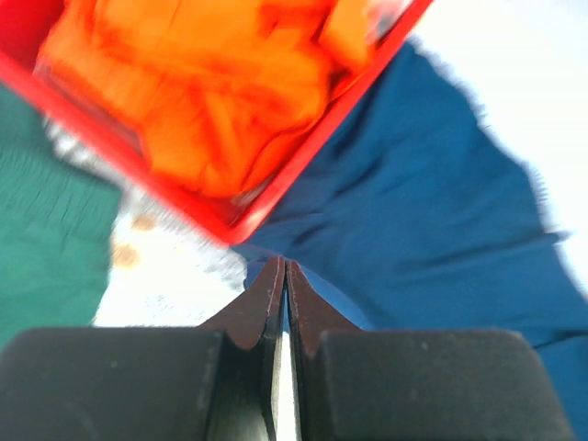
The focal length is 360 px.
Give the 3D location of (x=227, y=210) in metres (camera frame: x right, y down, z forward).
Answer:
(-0.061, -0.013, 0.372)

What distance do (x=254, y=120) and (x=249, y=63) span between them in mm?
47

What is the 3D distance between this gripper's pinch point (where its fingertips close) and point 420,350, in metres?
0.12

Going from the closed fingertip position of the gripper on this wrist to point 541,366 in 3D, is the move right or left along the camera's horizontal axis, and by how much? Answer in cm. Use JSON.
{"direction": "right", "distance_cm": 2.4}

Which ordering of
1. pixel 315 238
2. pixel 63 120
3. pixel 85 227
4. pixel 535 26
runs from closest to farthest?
1. pixel 63 120
2. pixel 85 227
3. pixel 315 238
4. pixel 535 26

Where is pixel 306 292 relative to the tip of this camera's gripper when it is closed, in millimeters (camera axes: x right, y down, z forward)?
(7, 2, -46)

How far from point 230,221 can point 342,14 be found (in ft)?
0.70

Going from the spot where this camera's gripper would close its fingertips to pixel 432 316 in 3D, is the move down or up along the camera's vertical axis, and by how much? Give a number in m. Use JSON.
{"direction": "down", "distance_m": 0.090}

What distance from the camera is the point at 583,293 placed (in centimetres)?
44.6

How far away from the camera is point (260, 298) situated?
0.10 meters

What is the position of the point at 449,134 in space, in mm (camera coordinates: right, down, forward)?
(193, -106, 425)

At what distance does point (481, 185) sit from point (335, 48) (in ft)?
0.82

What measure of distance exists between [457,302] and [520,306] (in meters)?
0.08

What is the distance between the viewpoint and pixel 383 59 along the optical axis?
1.109 ft

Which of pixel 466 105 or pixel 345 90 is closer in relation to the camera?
pixel 345 90

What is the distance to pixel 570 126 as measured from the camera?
0.46m

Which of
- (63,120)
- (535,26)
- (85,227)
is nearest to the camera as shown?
(63,120)

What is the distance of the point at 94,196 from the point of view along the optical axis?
0.32 m

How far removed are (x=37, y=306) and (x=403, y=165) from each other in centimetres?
39.8

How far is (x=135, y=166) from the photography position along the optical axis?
30.0 centimetres

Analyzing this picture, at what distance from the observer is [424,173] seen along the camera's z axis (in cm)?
41.9

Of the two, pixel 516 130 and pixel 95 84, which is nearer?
pixel 95 84

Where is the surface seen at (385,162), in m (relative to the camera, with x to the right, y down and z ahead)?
(0.112, -0.070, 0.409)

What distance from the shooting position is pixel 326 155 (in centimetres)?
40.3

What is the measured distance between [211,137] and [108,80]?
0.10m

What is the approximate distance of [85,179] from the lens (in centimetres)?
32.5

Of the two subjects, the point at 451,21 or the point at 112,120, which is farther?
the point at 451,21
